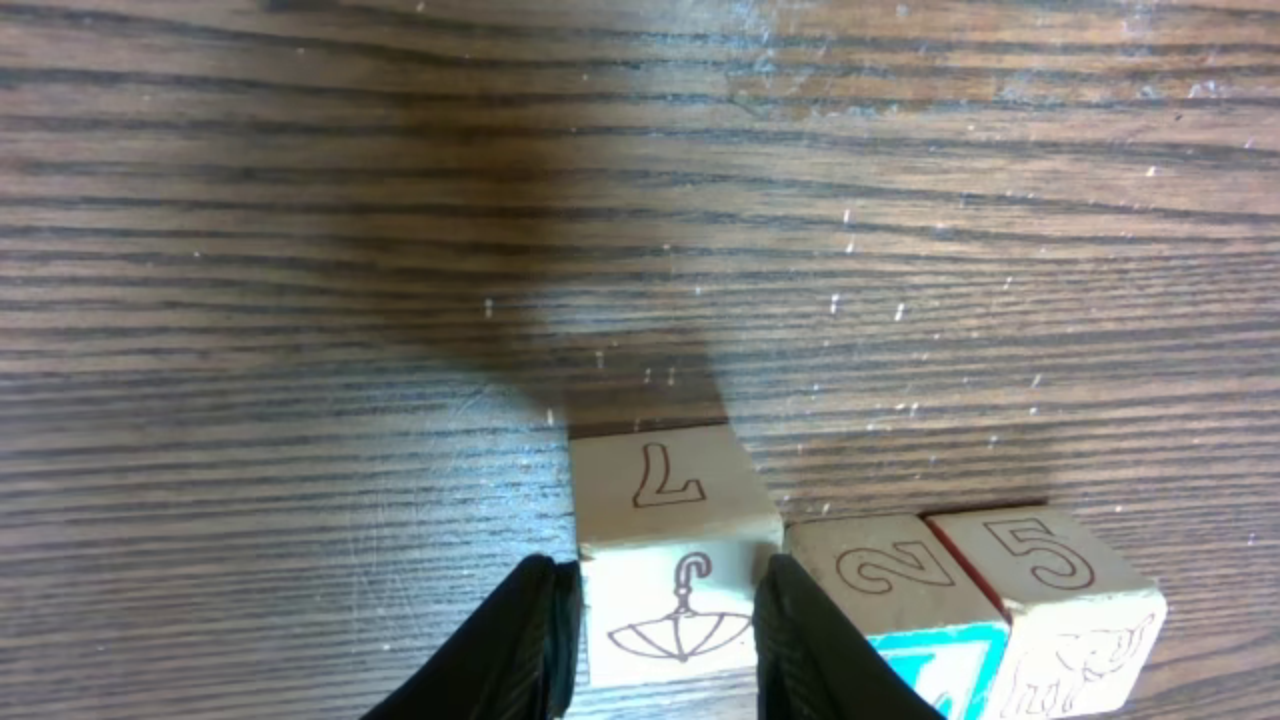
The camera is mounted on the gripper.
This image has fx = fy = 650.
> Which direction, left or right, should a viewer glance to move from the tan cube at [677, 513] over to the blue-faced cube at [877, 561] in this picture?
Right.
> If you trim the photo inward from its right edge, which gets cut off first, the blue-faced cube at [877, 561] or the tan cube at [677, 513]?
The blue-faced cube.
